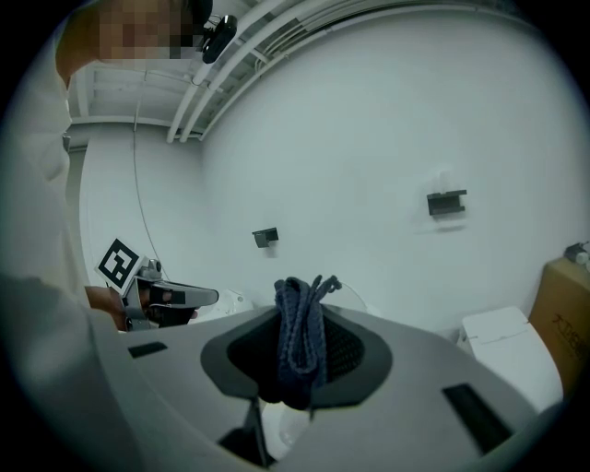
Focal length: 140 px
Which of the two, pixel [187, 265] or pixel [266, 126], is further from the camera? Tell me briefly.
It would be pixel [187, 265].
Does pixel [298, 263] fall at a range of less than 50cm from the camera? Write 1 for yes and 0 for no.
0
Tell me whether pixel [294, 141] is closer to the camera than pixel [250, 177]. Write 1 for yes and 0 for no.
1
